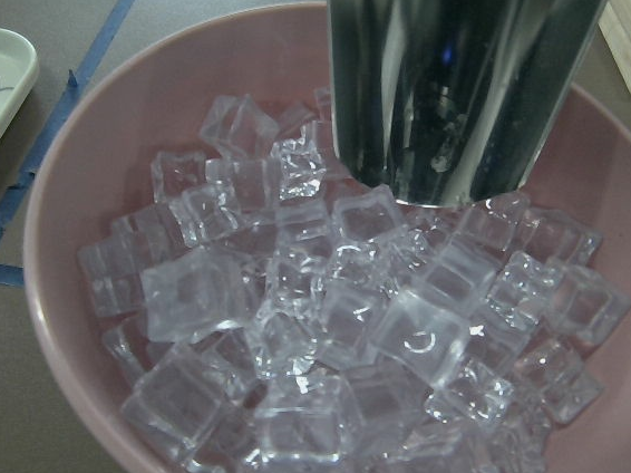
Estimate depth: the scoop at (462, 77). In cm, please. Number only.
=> 14
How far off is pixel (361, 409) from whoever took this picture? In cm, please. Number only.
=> 15
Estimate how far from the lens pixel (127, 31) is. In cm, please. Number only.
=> 34
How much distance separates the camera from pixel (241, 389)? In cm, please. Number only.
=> 16
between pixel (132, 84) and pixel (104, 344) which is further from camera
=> pixel (132, 84)
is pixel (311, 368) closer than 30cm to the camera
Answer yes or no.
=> yes
